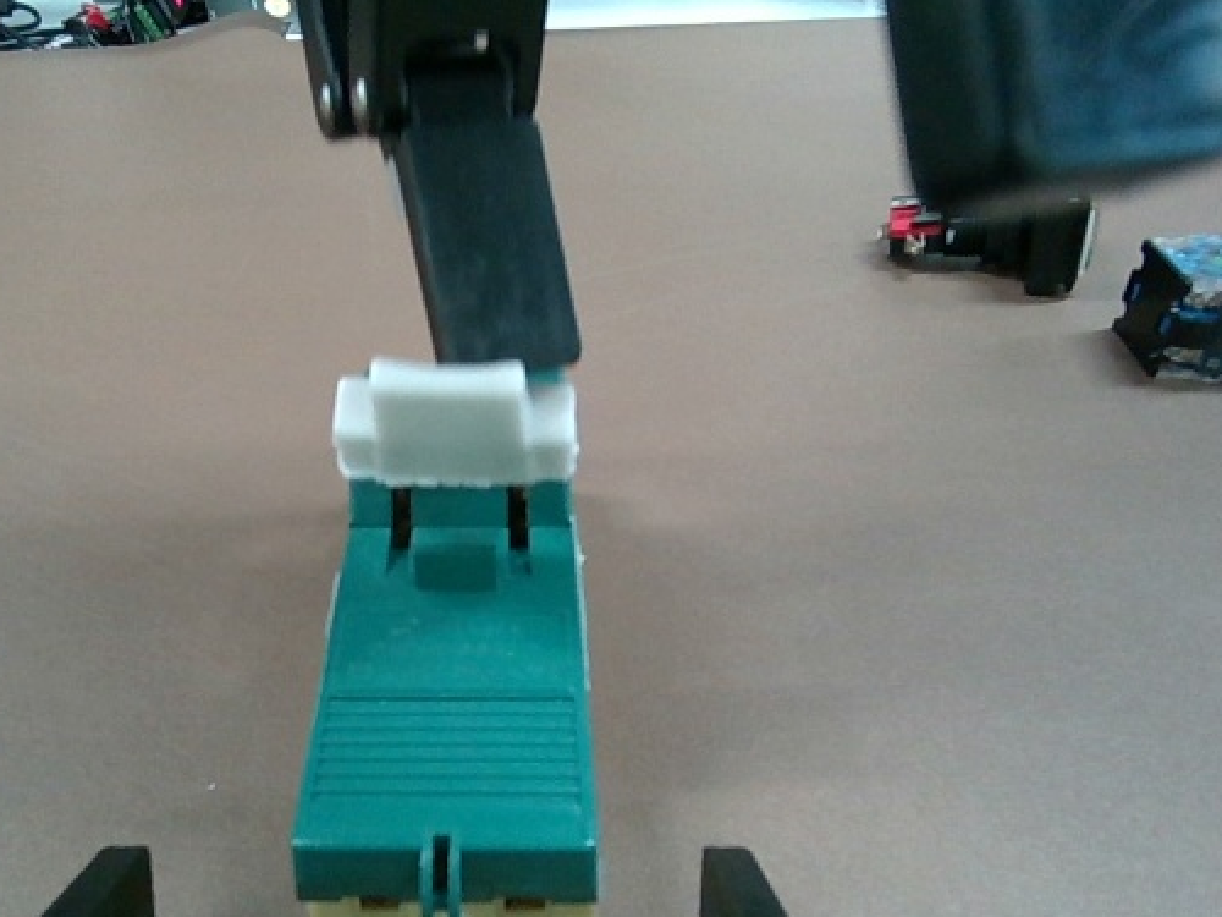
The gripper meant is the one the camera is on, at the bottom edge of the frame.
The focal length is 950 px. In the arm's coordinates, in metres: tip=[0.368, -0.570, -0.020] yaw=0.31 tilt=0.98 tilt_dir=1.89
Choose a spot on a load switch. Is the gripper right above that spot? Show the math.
Load switch: at (448, 744)
Going straight down, the gripper lands at: (424, 906)
Offset right in the picture ≈ 0.006 m
Offset up in the picture ≈ 0.005 m
Picture right, in the arm's axes = (cos(yaw), sin(yaw)) = (cos(0.31), sin(0.31)) = (0.952, 0.305)
Picture up, in the arm's axes = (-sin(yaw), cos(yaw)) = (-0.305, 0.952)
Move = offset right × picture right + offset up × picture up = 0.006 × (0.952, 0.305) + 0.005 × (-0.305, 0.952) = (0.004, 0.007) m
Target = tip + move = (0.368, -0.570) + (0.004, 0.007) = (0.372, -0.563) m
Distance to move = √(0.004² + 0.007²) = 0.008 m
Lined up (within 0.02 m)? 0.008 < 0.02, so yes
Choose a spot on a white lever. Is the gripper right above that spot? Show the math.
White lever: at (448, 424)
Going straight down, the gripper lands at: (424, 906)
Offset right in the picture ≈ 0.007 m
Offset up in the picture ≈ 0.047 m
Picture right, in the arm's axes = (cos(yaw), sin(yaw)) = (cos(0.31), sin(0.31)) = (0.952, 0.305)
Picture up, in the arm's axes = (-sin(yaw), cos(yaw)) = (-0.305, 0.952)
Move = offset right × picture right + offset up × picture up = 0.007 × (0.952, 0.305) + 0.047 × (-0.305, 0.952) = (-0.008, 0.047) m
Target = tip + move = (0.368, -0.570) + (-0.008, 0.047) = (0.360, -0.523) m
Distance to move = √((-0.008)² + 0.047²) = 0.048 m
Lined up (within 0.02 m)? 0.048 ≥ 0.02, so no
